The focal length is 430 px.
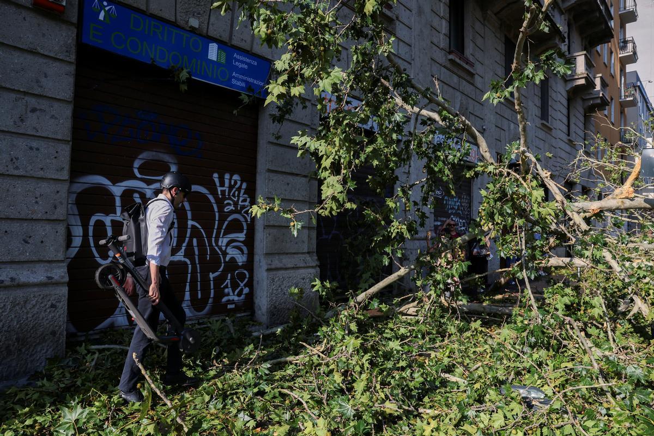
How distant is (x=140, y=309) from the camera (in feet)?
11.7

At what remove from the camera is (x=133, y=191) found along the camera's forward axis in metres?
4.98

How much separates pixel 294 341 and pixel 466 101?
8163mm

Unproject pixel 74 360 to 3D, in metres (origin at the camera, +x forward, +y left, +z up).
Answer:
(4.13, 2.45, -1.38)

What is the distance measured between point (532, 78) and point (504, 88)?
1.05 feet

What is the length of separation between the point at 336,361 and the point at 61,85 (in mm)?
3775

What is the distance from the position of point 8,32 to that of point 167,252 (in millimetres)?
2521

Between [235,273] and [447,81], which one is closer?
[235,273]

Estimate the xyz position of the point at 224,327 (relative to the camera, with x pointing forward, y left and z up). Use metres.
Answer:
(5.36, 1.29, -1.38)

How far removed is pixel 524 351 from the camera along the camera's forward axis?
4.61 meters

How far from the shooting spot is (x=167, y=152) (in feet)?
17.4

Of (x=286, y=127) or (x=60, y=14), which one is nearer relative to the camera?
(x=60, y=14)

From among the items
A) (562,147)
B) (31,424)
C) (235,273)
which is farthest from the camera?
(562,147)

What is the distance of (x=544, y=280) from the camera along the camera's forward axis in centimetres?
1123

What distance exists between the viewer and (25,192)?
3.95m

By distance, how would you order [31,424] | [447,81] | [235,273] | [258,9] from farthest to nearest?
[447,81] > [235,273] > [258,9] > [31,424]

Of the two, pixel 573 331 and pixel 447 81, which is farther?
pixel 447 81

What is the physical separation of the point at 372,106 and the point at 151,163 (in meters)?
2.75

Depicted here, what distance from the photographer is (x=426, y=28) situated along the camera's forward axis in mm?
9297

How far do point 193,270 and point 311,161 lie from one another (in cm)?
241

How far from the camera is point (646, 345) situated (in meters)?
5.11

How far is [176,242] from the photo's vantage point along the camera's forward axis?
5375mm

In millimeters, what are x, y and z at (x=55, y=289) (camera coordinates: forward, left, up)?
(3982, 2540, -670)
